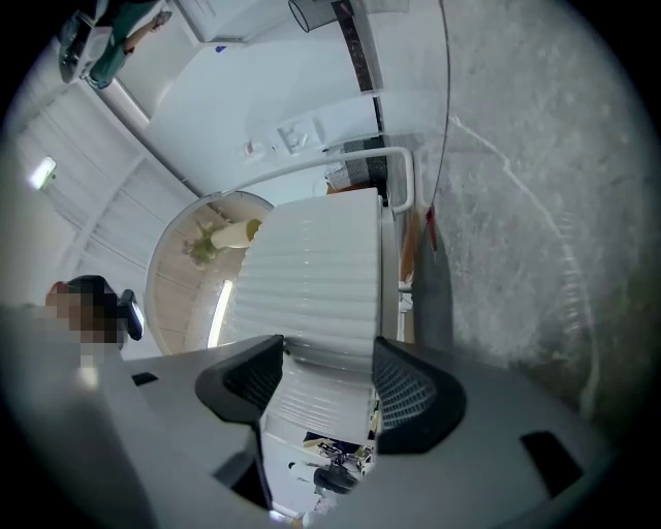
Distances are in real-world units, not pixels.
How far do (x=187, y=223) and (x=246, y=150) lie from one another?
113.1 centimetres

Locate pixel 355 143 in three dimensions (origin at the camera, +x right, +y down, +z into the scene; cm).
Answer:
(17.9, -86.0, 93.8)

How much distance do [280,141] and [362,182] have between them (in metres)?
0.737

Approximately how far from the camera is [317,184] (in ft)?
5.721

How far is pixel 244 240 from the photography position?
470 mm

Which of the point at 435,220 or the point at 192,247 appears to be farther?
the point at 192,247

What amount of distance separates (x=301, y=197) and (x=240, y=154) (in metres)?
0.936

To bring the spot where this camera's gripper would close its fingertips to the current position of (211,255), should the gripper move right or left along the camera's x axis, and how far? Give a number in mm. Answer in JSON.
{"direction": "left", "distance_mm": 482}

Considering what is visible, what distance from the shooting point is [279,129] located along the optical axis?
938 mm

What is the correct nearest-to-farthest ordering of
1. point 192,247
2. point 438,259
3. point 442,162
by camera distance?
point 442,162 → point 438,259 → point 192,247

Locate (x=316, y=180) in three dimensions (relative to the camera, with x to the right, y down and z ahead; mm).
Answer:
(-164, -978, 1687)

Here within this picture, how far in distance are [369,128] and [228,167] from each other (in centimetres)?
171.8

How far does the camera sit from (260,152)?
1147 millimetres

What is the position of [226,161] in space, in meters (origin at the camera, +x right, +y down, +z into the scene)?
(-1.260, -1.243, 1.482)

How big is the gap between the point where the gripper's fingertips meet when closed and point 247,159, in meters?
1.704

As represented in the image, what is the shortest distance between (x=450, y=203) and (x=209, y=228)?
0.735m

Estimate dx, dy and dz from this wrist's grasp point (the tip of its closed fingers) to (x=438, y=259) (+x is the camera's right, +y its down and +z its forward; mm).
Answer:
(118, -57, 35)

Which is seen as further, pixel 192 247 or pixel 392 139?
pixel 192 247

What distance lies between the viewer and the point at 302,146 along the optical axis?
1.058m

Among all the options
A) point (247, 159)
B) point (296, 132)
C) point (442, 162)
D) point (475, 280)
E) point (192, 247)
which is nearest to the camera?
point (475, 280)

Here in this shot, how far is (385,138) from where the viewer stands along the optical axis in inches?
27.76

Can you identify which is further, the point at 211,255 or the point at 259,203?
the point at 211,255

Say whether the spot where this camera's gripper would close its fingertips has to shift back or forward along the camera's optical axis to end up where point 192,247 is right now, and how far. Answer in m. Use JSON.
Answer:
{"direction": "forward", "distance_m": 0.387}

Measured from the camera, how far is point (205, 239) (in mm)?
524

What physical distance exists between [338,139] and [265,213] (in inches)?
36.09

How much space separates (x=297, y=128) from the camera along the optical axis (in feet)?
3.043

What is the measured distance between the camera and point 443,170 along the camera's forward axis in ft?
0.350
